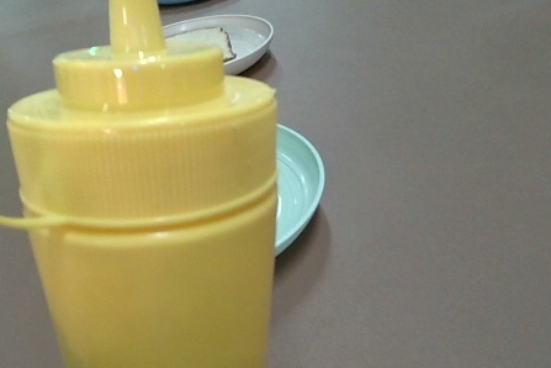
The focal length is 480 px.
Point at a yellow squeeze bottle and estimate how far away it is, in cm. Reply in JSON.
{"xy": [148, 151], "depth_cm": 7.9}
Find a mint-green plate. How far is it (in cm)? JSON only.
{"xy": [302, 173], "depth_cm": 34.1}
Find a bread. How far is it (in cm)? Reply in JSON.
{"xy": [215, 35], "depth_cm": 60.5}
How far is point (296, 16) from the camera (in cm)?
65.6
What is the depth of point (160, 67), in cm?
8.0
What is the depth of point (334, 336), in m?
0.246
